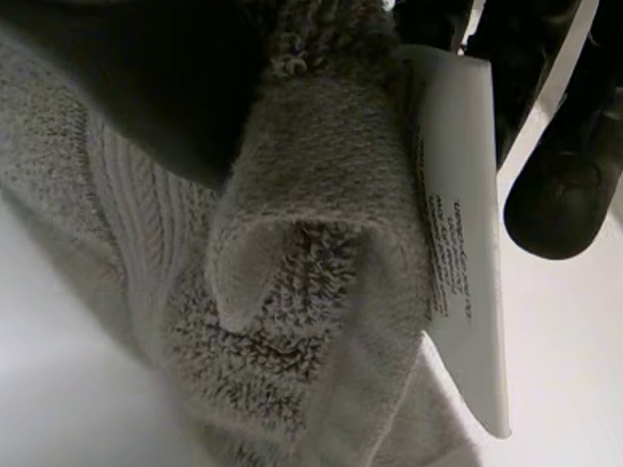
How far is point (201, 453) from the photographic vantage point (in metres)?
0.261

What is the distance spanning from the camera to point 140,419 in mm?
255

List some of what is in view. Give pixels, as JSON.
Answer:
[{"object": "white label", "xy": [466, 251]}]

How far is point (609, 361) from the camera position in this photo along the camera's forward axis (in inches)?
19.46

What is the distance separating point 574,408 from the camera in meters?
0.429

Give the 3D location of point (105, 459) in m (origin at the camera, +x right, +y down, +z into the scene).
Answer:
(-0.078, 0.086, 0.240)

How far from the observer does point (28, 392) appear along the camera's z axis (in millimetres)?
239

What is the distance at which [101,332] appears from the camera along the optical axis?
0.869ft

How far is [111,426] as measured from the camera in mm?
248

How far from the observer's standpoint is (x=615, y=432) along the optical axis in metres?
0.442
